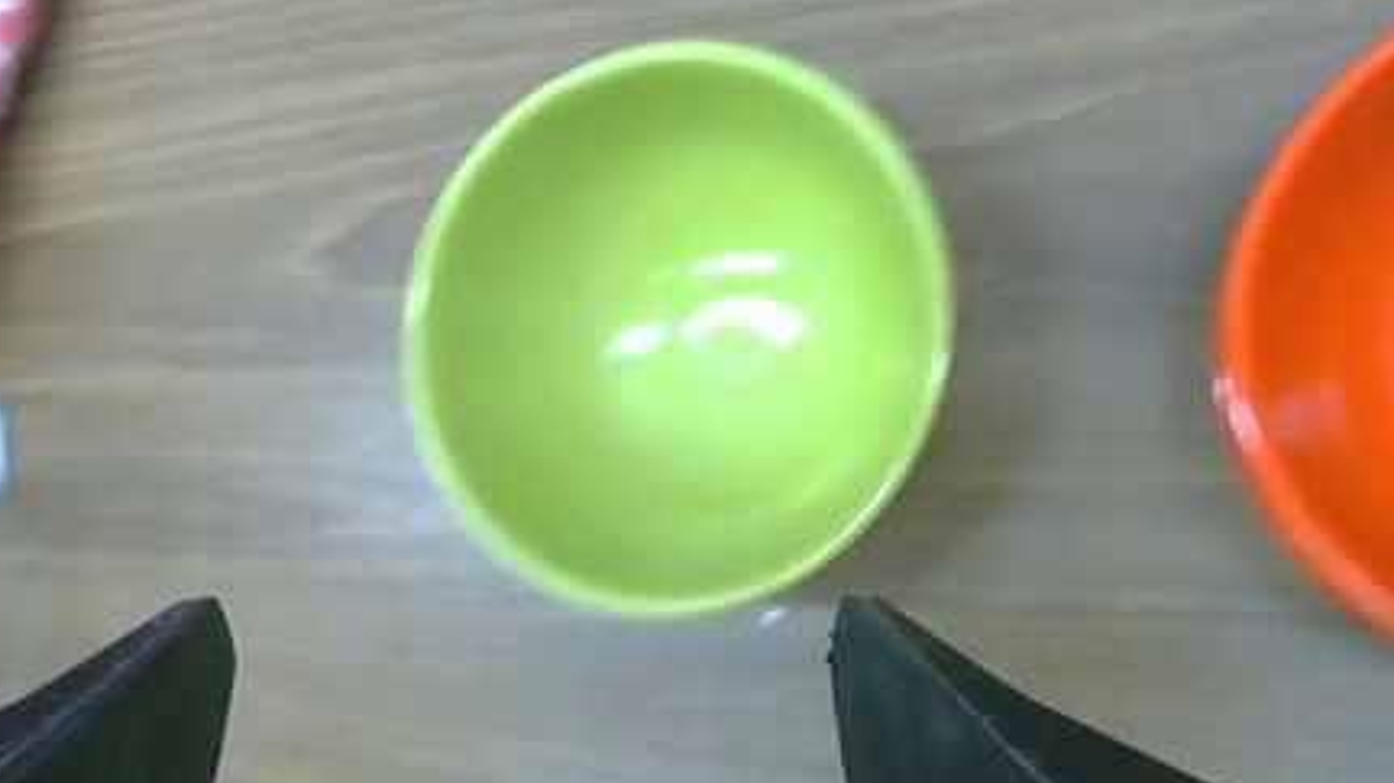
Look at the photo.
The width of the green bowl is 11 cm.
